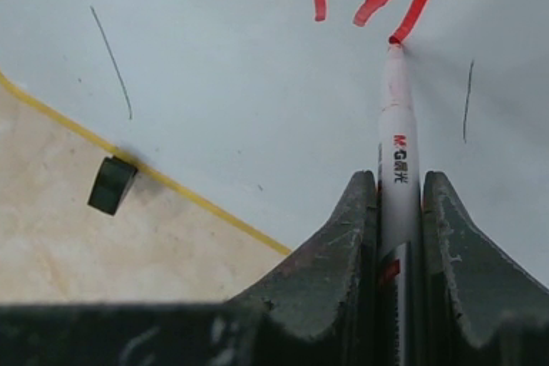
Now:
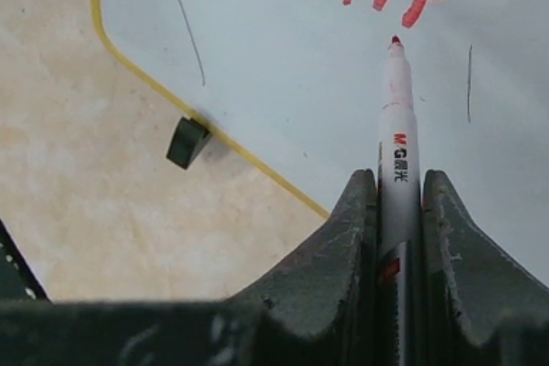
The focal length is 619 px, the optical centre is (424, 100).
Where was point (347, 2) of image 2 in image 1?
[320, 18]
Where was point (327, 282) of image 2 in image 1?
on the gripper
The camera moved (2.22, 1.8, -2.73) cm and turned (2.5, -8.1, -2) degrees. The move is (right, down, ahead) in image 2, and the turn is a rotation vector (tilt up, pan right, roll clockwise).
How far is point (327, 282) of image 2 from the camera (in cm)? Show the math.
In image 1: it moves with the camera, so can't triangulate
Estimated depth: about 8.2 cm
